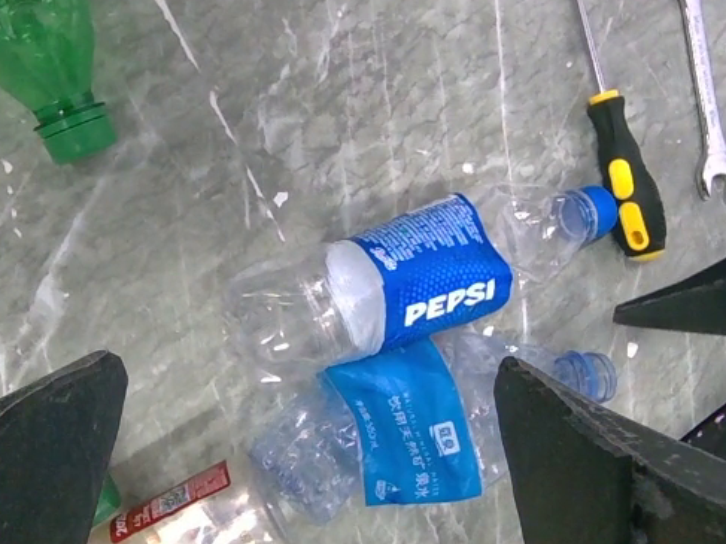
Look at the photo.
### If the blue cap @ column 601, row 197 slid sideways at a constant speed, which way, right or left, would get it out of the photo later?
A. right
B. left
B.

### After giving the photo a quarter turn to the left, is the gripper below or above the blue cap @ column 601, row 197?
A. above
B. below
B.

